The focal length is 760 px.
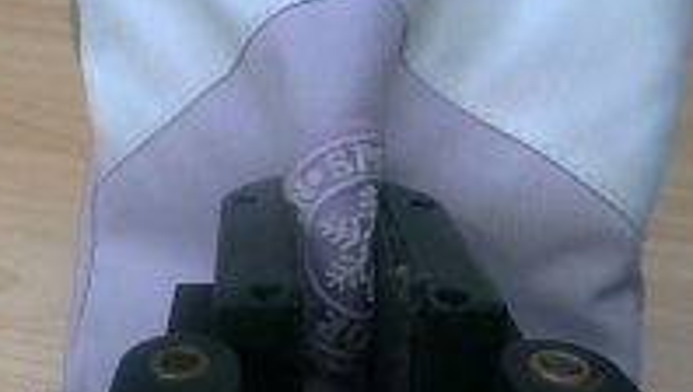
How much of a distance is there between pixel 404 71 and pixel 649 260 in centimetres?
14.2

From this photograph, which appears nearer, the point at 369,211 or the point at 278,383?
the point at 278,383

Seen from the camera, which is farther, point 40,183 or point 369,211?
point 40,183

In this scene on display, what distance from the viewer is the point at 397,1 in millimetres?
110

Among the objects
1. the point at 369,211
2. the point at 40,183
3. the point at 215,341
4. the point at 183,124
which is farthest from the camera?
the point at 40,183

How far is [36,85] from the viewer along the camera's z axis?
0.28 metres

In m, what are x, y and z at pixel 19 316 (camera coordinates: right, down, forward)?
(-0.100, 0.037, 0.222)

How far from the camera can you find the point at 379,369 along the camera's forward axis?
3.54 inches

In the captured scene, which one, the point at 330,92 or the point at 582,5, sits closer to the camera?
the point at 330,92

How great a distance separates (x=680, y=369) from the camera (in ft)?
0.69

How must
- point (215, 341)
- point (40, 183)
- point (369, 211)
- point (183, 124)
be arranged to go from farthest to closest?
point (40, 183), point (183, 124), point (369, 211), point (215, 341)

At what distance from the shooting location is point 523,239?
0.12m

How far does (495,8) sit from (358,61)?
0.106 feet

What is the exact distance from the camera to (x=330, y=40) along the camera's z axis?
10.4 cm

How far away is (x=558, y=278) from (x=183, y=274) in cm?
5.8

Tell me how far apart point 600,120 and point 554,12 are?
0.02 m

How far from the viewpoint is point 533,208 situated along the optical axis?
0.12 m

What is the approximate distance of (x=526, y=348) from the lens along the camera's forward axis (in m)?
0.08

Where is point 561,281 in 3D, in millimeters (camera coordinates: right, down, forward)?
(32, 13, 119)

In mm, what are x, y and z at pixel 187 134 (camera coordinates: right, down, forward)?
(-26, -10, 120)

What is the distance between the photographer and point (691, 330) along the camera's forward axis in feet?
0.71

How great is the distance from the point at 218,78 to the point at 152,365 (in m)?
0.06
